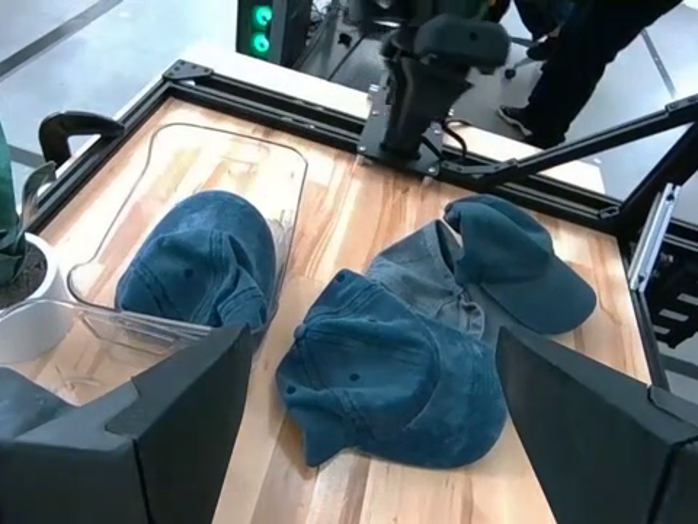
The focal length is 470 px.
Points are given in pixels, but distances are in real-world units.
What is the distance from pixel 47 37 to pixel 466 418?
9.389 ft

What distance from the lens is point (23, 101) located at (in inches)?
79.45

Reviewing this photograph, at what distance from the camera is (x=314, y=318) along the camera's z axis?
18.80 inches

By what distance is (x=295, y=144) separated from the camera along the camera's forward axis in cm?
73.8

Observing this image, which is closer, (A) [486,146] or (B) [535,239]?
(B) [535,239]

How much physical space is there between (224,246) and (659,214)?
2.012ft

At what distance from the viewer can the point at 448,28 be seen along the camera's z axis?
0.347 m

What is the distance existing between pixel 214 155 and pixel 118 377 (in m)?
0.359

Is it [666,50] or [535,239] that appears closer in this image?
[535,239]

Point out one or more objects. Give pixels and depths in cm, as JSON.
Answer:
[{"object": "blue hat", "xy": [195, 270], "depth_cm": 44.2}]

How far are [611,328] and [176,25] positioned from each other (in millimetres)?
2899

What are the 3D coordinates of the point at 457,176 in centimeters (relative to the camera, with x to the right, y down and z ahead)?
(17.0, -13.3, 74.2)

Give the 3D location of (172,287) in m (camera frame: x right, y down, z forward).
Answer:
(-0.163, 0.024, 0.430)

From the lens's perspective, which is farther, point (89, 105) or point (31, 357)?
point (89, 105)

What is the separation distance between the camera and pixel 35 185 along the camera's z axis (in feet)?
1.004

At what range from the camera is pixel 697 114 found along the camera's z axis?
0.609m

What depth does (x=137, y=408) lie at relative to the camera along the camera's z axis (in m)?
0.064

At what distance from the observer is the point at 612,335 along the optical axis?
61.0 centimetres
